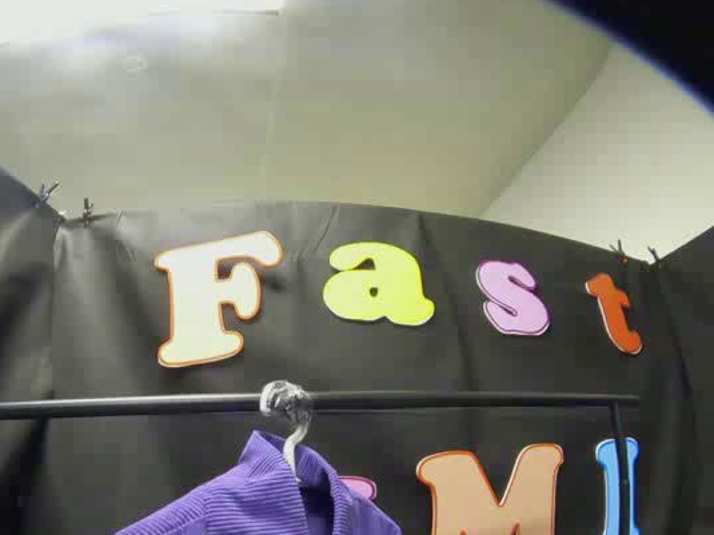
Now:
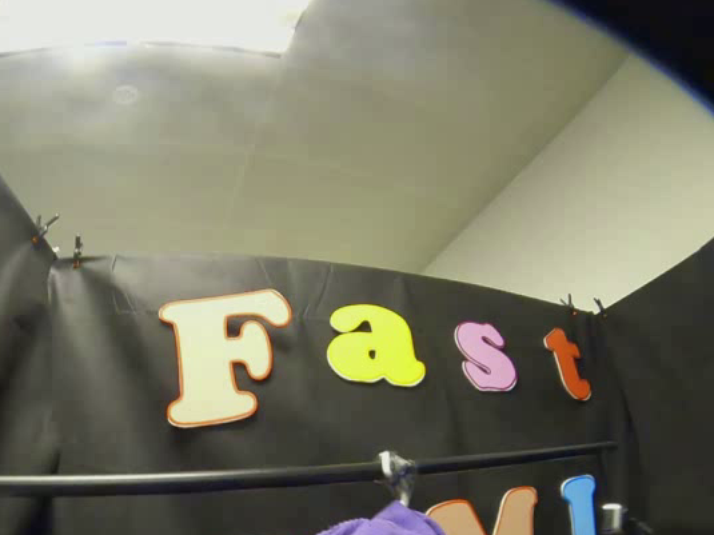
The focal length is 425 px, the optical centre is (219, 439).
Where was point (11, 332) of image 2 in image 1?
[7, 290]
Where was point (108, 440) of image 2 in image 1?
[104, 382]
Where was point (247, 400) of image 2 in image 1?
[233, 340]
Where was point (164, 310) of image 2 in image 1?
[160, 258]
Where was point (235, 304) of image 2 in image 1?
[227, 248]
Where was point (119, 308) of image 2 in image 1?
[122, 260]
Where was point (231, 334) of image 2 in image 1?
[221, 276]
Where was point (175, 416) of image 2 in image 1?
[165, 357]
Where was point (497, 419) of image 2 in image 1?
[519, 364]
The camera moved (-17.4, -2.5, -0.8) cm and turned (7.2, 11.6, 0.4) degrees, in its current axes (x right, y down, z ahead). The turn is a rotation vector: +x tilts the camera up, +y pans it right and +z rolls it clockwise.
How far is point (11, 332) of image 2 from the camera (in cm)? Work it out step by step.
Match in image 1: (7, 290)
Lens distortion: too large to triangulate
Depth ≈ 61.0 cm
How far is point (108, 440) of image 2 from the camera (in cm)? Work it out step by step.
Match in image 1: (104, 382)
Lens distortion: too large to triangulate
Depth ≈ 70.0 cm
